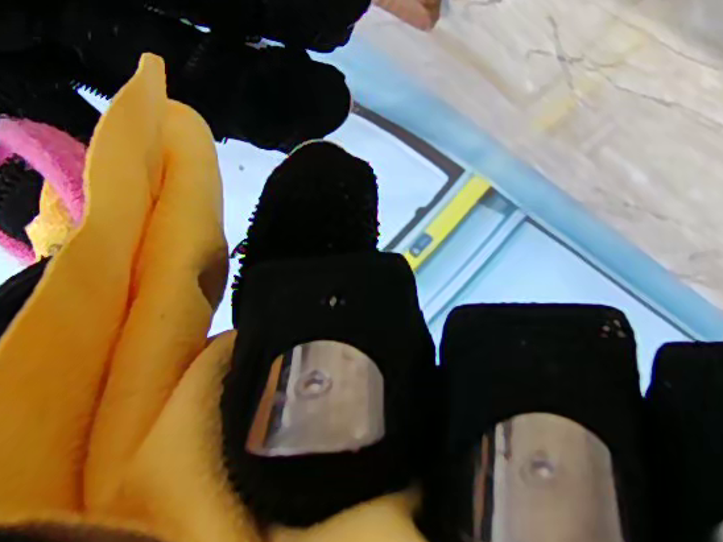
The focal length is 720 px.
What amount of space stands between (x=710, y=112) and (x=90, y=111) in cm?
20.3

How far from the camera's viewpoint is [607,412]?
0.089m

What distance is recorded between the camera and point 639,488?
0.276ft

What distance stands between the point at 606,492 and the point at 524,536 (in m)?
0.011

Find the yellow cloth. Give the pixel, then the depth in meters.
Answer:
[131,355], 0.112 meters

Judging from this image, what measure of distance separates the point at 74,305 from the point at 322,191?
0.046 meters

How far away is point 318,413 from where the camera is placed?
0.092 m

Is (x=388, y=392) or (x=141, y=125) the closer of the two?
(x=388, y=392)

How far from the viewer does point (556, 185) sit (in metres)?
0.508

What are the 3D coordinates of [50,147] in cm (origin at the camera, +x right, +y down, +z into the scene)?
(-5.1, -2.0, 12.0)

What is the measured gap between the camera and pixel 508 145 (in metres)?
0.529

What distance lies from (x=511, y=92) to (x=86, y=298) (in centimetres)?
35.1

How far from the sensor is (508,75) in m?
0.396

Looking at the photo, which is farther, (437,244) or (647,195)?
(437,244)

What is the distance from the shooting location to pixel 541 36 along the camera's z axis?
31.2cm

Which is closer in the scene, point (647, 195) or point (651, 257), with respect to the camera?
point (647, 195)

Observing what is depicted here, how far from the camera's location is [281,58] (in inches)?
5.48

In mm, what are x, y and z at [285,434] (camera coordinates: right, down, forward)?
(-9, 20, 90)
